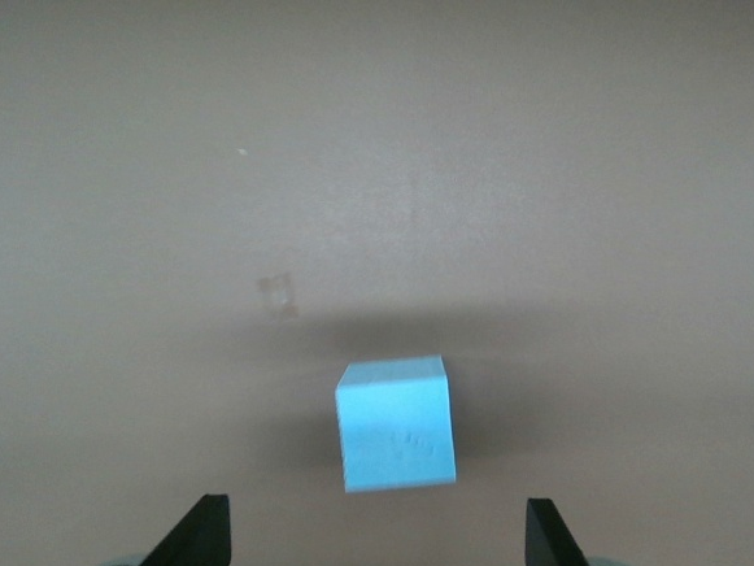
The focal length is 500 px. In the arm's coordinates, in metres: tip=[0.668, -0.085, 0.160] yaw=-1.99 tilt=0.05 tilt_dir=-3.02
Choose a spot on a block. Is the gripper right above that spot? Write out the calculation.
Block: at (396, 423)
Spot straight below the gripper: (388, 400)
Error right in the image ≈ 0.004 m
Error up in the image ≈ -0.014 m
Image right, in the arm's axes = (cos(yaw), sin(yaw)) = (cos(-1.99), sin(-1.99)) = (-0.407, -0.913)
Image up, in the arm's axes = (-sin(yaw), cos(yaw)) = (0.913, -0.407)
Move = error right * image right + error up * image up = 0.004 * (-0.407, -0.913) + (-0.014) * (0.913, -0.407) = (-0.014, 0.002) m
Goal = tip + move = (0.668, -0.085) + (-0.014, 0.002) = (0.654, -0.083) m
Length of the move = sqrt((-0.014)^2 + 0.002^2) = 0.014 m
Lined up (within 0.02 m)? 0.014 < 0.02, so yes
